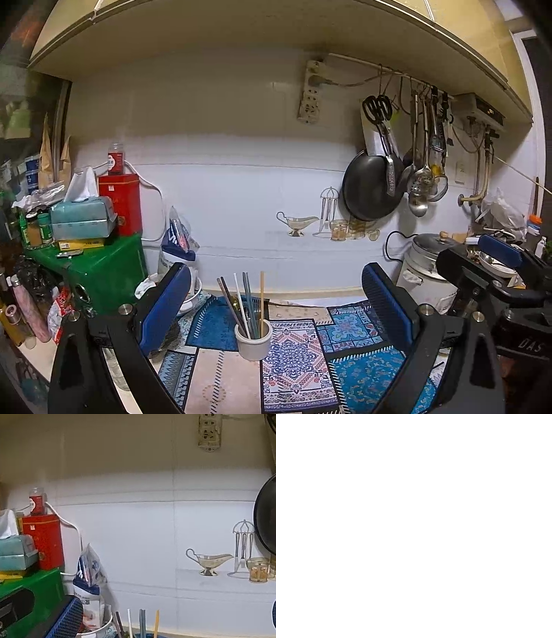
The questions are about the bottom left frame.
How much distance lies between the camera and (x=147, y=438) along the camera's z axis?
636mm

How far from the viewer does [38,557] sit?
76.1 centimetres

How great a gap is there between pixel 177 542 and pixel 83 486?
0.362 m

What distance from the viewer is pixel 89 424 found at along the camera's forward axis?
27.92 inches

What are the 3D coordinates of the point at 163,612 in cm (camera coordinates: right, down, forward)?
(7.7, 28.2, 70.7)

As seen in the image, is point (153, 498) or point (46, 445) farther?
point (46, 445)

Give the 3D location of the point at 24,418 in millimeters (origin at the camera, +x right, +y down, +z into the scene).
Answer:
(-511, -461, 838)

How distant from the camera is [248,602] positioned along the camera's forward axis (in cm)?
58.9

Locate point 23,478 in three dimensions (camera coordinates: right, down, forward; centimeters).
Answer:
(-49.1, -20.2, 87.5)

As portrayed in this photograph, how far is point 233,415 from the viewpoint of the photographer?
52.7cm

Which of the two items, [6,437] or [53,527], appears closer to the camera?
[53,527]

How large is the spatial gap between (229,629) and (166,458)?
556mm

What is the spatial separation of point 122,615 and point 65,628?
732 millimetres

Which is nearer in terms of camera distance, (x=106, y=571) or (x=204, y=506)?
(x=204, y=506)

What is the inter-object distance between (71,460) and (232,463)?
0.528 metres

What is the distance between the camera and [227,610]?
61.9 cm

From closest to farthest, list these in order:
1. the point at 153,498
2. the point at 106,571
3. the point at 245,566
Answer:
the point at 245,566, the point at 153,498, the point at 106,571

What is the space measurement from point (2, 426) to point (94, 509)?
0.661 metres

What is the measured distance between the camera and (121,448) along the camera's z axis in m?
0.674

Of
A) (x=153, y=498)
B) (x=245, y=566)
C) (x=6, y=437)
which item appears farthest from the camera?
(x=6, y=437)

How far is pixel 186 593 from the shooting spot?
2.176 feet

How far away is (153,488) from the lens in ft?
2.145

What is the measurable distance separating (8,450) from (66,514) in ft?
1.591
